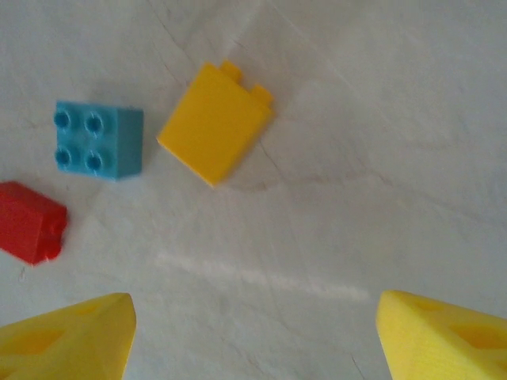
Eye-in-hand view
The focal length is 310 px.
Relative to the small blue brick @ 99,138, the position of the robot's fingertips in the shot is lower.
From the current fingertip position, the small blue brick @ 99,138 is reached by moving 66 millimetres to the left, 34 millimetres up and 61 millimetres forward.
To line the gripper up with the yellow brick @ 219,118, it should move 14 millimetres to the left and 44 millimetres up.
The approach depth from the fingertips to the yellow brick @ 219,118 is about 54 millimetres.
